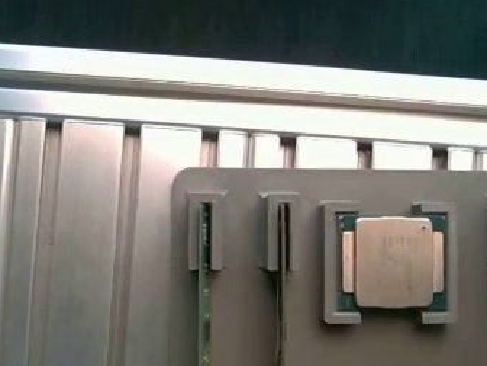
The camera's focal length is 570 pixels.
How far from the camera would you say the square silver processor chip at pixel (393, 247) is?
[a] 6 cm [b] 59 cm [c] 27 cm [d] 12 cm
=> [c] 27 cm
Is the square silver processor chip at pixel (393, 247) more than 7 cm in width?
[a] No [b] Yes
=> [a] No
